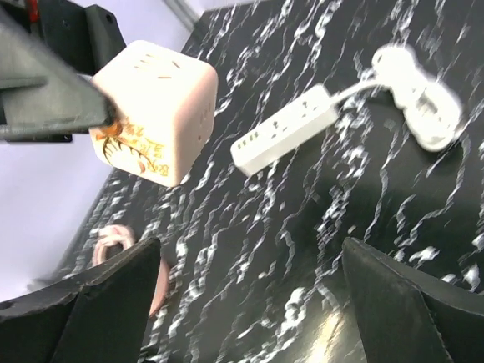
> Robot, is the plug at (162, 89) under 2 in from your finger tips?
No
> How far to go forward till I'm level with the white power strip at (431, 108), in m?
0.221 m
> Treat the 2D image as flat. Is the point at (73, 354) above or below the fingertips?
Below
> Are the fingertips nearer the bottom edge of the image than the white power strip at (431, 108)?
Yes
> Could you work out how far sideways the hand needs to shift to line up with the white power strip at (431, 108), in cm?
19.3 cm right
